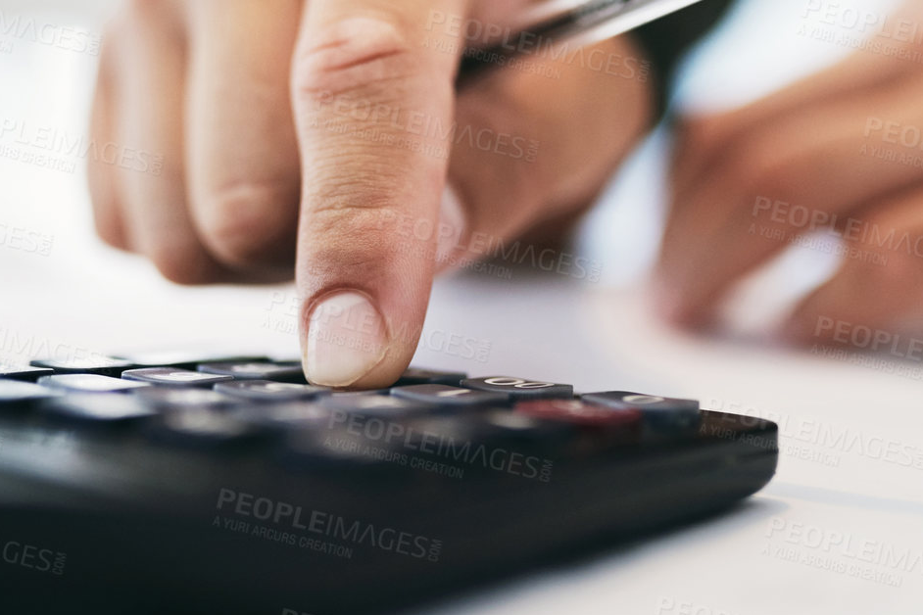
<question>Report the depth value at the calculator button near column 448, row 397. Report lengths in cm.</question>
<answer>17.2</answer>
<question>Taking 10 cm as the threshold, is point column 343, row 333 beyond it from the camera?</question>
<answer>Yes</answer>
<question>Find the distance between point column 712, row 274 and the camera. Report lengths in cm.</question>
<answer>29.0</answer>
<question>Judging from the image, how far is the calculator button near column 448, row 397 from point column 343, row 333 in cm?</question>
<answer>2.5</answer>
